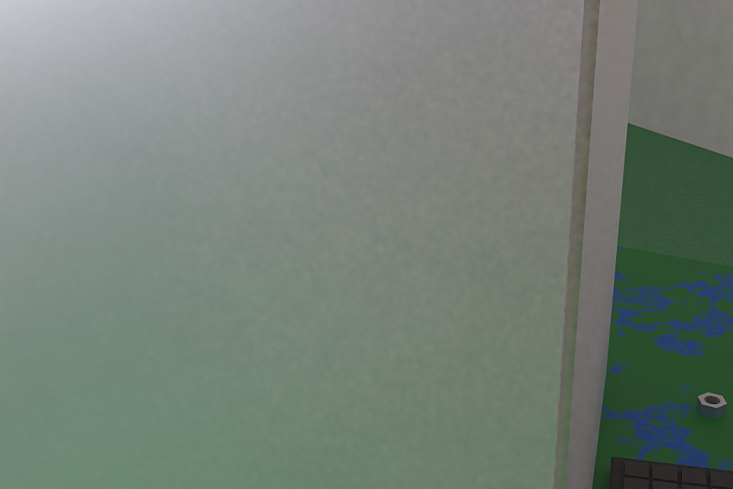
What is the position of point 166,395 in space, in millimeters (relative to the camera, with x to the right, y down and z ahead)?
(-66, 49, 347)

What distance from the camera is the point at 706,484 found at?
719 mm

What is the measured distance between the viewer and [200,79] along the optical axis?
297 millimetres

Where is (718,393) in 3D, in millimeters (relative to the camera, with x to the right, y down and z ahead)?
(282, 120, 847)

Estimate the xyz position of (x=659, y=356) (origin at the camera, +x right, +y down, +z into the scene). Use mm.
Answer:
(250, 95, 901)

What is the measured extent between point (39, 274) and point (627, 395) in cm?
60.7

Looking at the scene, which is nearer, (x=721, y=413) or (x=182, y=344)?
(x=182, y=344)

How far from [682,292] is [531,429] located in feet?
2.42

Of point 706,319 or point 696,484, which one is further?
point 706,319

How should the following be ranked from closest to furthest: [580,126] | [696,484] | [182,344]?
1. [580,126]
2. [182,344]
3. [696,484]

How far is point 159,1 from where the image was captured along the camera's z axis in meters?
0.29

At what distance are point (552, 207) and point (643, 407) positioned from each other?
58.8cm

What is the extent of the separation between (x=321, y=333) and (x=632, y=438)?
532 millimetres

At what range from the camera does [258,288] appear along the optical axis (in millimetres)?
320

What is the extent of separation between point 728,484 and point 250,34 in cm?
55.4

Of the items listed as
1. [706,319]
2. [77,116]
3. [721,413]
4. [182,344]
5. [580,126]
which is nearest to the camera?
[580,126]

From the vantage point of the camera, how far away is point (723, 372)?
876 millimetres

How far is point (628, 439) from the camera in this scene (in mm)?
792

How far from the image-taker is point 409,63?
0.28 m

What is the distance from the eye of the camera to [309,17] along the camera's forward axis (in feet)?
0.92

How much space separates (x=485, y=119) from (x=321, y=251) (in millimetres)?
64

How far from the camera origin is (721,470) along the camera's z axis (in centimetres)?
73.3

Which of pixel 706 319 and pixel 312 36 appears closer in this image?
pixel 312 36
